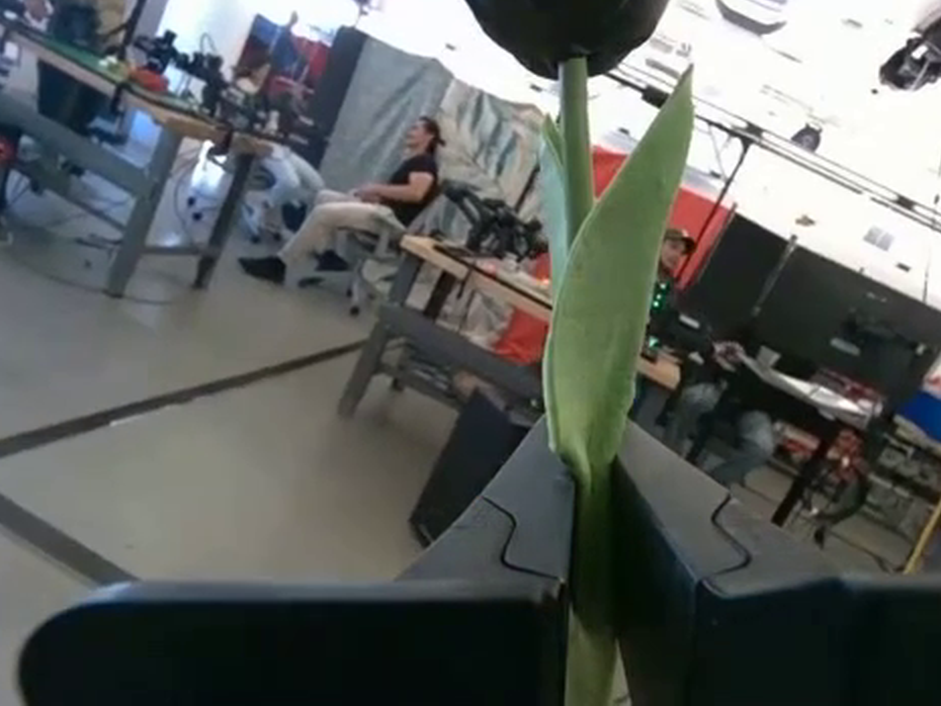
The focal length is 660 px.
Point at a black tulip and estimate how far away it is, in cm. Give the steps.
Position in the image: (557, 19)
Edge pixels: (482, 28), (654, 28)
Apparent size = 654 - 482 = 172 px
True size ~ 2.8 cm
Depth = focal length * true size / apparent size = 660 * 2.8 / 172 = 10.7 cm
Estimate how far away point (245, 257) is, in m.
3.934
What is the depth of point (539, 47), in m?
0.105
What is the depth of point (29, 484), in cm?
163.9
